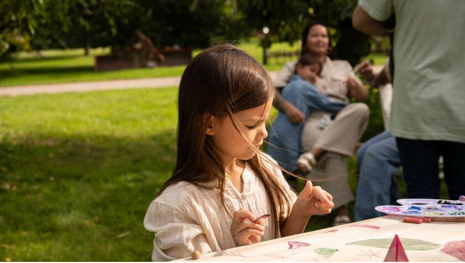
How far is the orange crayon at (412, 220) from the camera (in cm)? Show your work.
Endpoints: (402, 219), (422, 221)
Actual size ≈ 5.2 cm
Size in the image = √((422 − 402)² + (221 − 219)²) = 20 px
Focal length ≈ 650 px
Distance from the camera = focal length × actual size / size in the image = 650 × 5.2 / 20 = 169.0 cm
